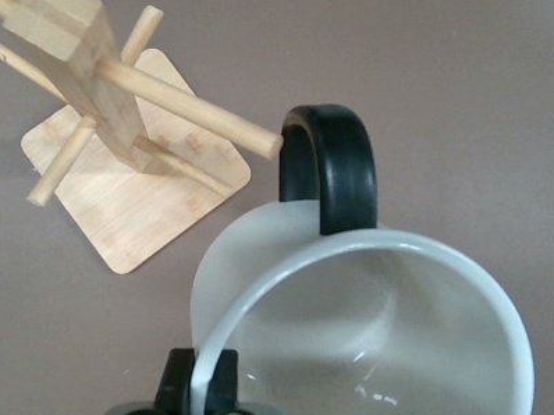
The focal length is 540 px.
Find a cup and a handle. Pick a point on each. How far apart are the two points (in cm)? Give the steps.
Cup: at (362, 325), depth ~ 20.8 cm
Handle: at (329, 167), depth ~ 15.3 cm
Offset in the image plane ~ 6.2 cm
Depth offset = 20.8 - 15.3 = 5.5 cm
Total distance = sqrt(offset in the image plane**2 + depth offset**2) = sqrt(6.2**2 + 5.5**2) = 8.3 cm
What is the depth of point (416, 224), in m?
0.537
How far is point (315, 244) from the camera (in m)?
0.144
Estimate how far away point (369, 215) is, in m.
0.153
